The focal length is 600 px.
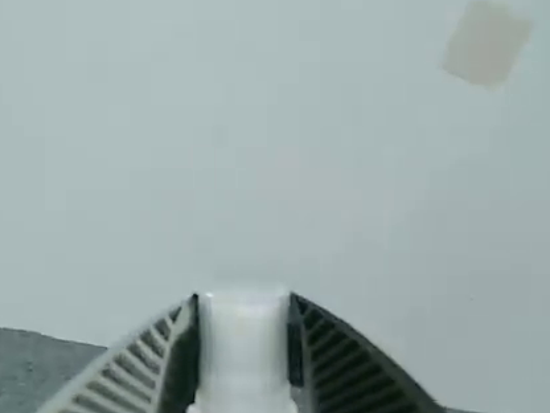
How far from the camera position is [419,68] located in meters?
0.509

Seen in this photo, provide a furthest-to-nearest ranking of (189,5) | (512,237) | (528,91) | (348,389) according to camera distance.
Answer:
(512,237), (528,91), (189,5), (348,389)

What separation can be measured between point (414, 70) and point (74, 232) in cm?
33.4

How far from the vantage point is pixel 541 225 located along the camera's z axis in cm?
58.5

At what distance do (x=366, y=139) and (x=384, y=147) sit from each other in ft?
0.059

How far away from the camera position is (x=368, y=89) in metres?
0.513

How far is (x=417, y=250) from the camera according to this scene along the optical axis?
0.587m

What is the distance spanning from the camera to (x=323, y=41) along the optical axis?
1.618ft

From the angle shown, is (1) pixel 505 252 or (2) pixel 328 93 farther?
(1) pixel 505 252

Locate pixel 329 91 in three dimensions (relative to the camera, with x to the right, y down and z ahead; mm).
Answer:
(47, -98, 511)

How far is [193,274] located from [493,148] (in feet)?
0.999

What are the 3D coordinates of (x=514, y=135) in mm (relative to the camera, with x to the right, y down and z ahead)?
(217, -64, 542)

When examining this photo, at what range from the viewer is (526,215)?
579 mm

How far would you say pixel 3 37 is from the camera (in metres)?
0.470

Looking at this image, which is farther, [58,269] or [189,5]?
[58,269]

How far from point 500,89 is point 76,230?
399mm

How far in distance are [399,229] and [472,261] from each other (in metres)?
0.087

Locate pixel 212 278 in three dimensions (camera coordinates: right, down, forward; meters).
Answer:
(-0.061, 0.070, 0.579)

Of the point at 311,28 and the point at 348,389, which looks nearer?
the point at 348,389

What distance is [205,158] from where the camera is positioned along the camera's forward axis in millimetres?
526

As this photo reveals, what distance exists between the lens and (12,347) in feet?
1.770

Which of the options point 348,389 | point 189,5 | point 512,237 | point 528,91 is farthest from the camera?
point 512,237

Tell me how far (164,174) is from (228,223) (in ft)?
0.245
